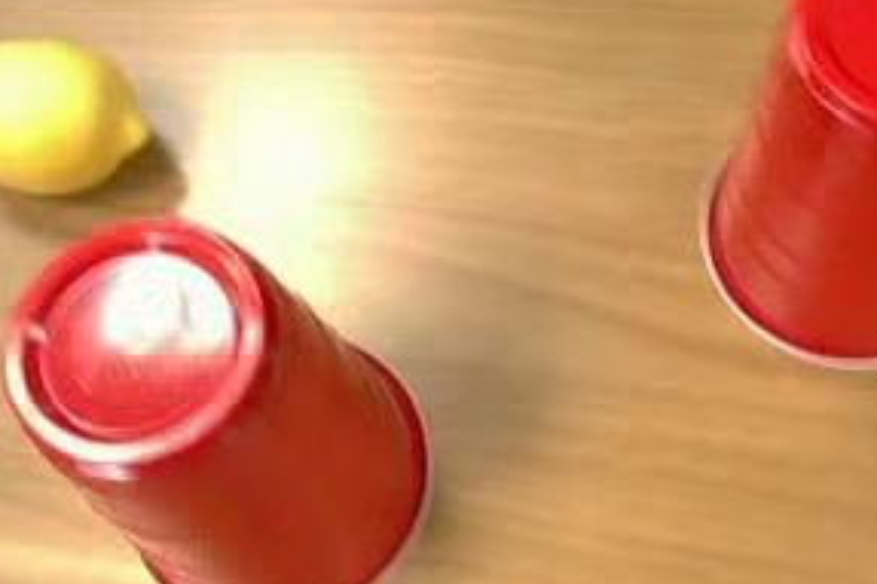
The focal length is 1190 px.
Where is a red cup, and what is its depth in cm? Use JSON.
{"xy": [239, 438], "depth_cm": 26.7}
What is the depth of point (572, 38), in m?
0.431
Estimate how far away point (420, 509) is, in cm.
36.9
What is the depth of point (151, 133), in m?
0.422
